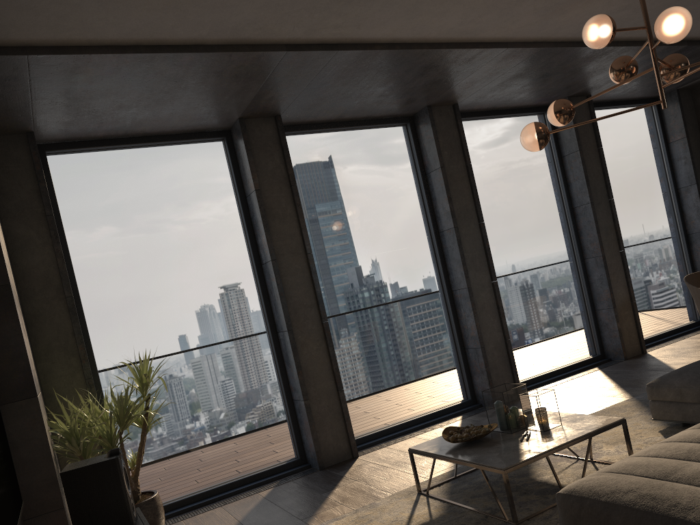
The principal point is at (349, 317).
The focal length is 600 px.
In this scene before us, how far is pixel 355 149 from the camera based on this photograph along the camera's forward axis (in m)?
5.79

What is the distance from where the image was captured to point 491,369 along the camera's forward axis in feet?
19.6

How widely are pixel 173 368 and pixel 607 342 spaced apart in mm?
4820

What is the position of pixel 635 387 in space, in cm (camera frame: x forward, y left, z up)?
(543, -257, -63)

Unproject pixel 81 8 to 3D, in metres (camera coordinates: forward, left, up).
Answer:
(3.03, 1.35, 1.55)

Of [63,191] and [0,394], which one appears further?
[63,191]

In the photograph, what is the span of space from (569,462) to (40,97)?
405cm

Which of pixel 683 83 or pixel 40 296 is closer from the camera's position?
pixel 40 296

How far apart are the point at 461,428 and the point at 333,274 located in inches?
86.7

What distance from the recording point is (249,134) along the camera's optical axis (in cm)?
505

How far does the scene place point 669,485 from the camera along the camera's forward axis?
2302 millimetres

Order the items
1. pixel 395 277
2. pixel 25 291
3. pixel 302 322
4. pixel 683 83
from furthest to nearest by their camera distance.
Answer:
pixel 683 83
pixel 395 277
pixel 302 322
pixel 25 291

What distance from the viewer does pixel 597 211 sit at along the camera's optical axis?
22.3ft

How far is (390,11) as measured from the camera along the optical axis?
3.83 m

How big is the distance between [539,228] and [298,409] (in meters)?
3.49

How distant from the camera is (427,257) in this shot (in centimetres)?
606

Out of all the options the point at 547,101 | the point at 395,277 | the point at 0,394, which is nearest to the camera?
the point at 0,394

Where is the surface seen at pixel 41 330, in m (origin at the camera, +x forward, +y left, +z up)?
(4.25, 2.17, -0.09)

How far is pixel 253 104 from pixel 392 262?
1.98 metres

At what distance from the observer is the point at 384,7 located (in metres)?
3.75

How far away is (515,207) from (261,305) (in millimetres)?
3127

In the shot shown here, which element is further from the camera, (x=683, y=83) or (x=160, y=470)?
(x=683, y=83)

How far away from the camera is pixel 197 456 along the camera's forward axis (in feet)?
16.1
